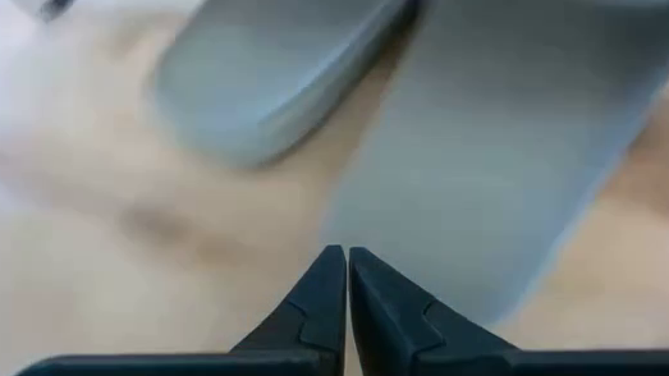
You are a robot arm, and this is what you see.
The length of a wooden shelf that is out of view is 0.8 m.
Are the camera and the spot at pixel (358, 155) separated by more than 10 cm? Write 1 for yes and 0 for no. 1
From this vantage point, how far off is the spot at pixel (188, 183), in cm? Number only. 19.0
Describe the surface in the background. A blurry, light tan surface
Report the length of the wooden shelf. The wooden shelf is 0.8 m long.
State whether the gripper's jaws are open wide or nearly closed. The gripper's jaws are nearly closed.
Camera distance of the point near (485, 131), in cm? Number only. 15.5
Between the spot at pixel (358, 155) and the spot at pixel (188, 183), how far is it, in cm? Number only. 8.1
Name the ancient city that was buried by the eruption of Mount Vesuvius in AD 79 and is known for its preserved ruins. Pompeii
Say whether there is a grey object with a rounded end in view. Yes, there is a grey object with a rounded end.
